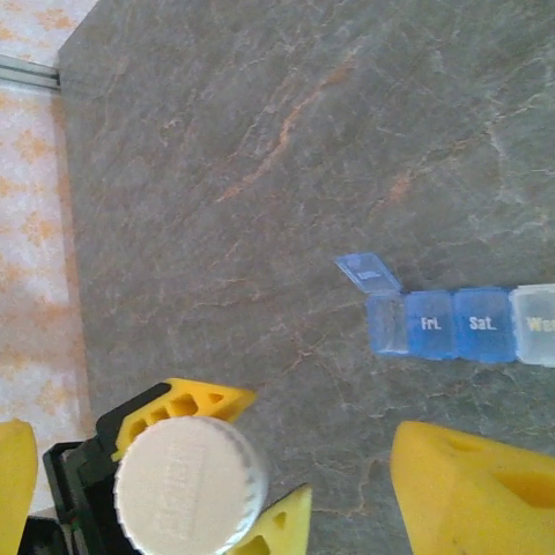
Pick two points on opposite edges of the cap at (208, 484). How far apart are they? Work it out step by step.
Physical size ≈ 4.6 cm
Edges: (115, 484), (267, 484)
Size in pixels = 267 - 115 = 152 px
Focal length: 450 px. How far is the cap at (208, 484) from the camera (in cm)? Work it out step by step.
Distance from the camera = focal length · physical size / size in pixels = 450 · 4.6 / 152 = 13.6 cm
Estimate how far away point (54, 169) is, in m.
0.793
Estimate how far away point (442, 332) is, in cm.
26.1
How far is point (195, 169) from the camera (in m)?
0.466
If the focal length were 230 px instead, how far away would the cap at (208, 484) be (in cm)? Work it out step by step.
Distance from the camera = focal length · physical size / size in pixels = 230 · 4.6 / 152 = 7.0 cm
